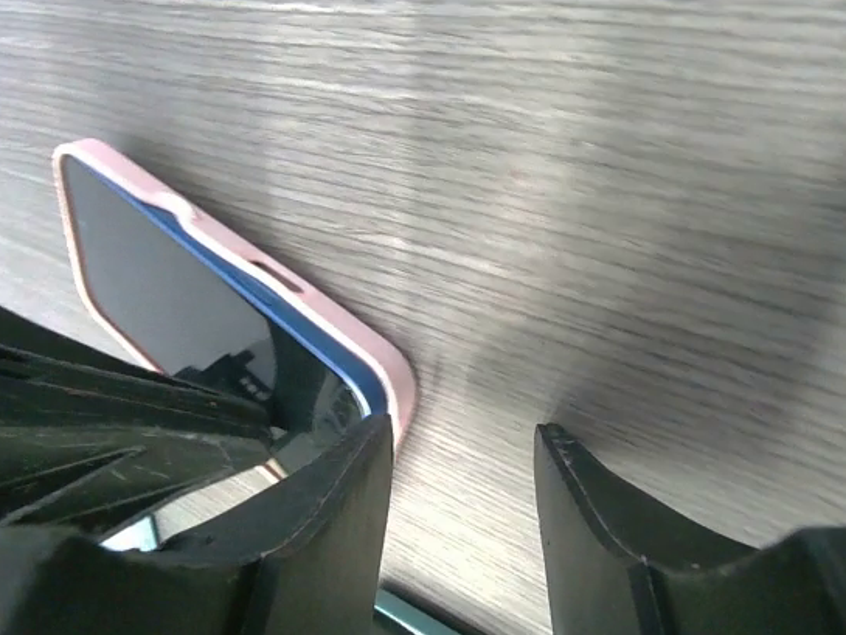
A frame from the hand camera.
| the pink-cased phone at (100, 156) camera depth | 8in |
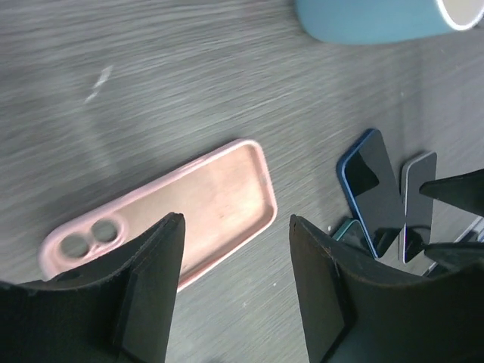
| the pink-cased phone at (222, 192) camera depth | 9in |
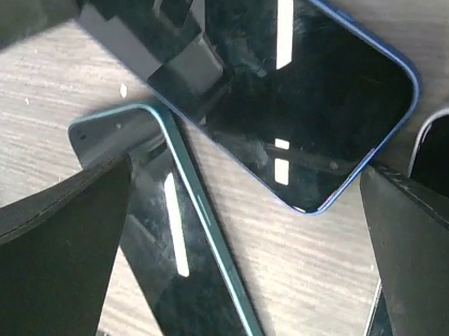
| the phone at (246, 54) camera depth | 6in |
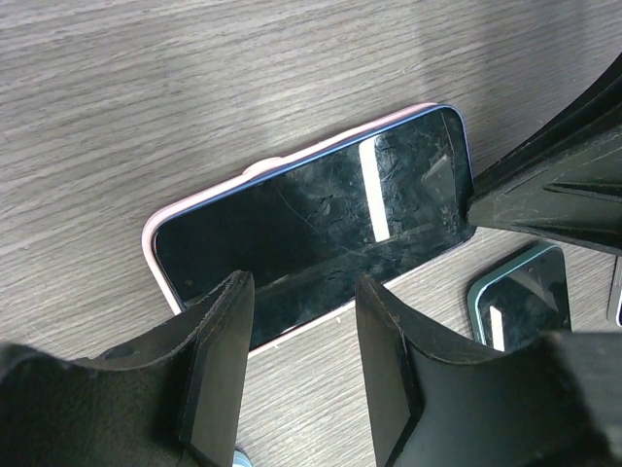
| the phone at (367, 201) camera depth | 7in |
